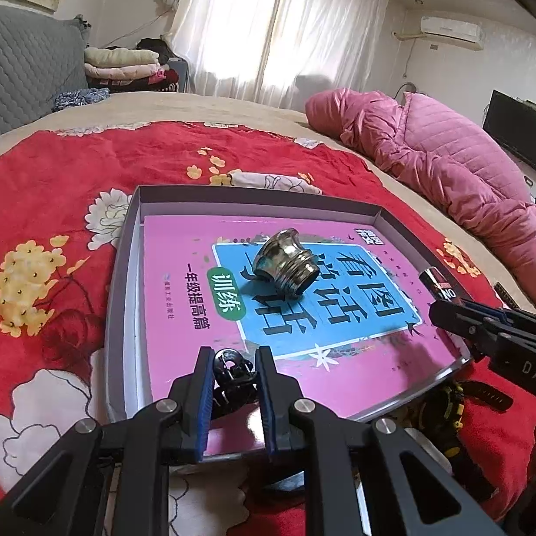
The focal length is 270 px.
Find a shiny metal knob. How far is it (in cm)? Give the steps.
Location: (285, 264)
Edges: (264, 244), (309, 286)
Span in pixels = √((309 - 264)² + (286 - 244)²) = 62 px
Actual span ≈ 3.9 cm
Distance = focal length · actual span / span in pixels = 270 · 3.9 / 62 = 17.0 cm
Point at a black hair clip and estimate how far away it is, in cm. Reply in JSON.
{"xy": [233, 373], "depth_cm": 11.1}
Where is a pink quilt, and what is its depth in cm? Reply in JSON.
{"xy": [435, 164], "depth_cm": 56.7}
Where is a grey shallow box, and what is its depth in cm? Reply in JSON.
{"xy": [118, 286], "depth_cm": 13.7}
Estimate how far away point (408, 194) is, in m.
0.585
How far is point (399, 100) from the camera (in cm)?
227.3
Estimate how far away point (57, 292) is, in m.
0.155
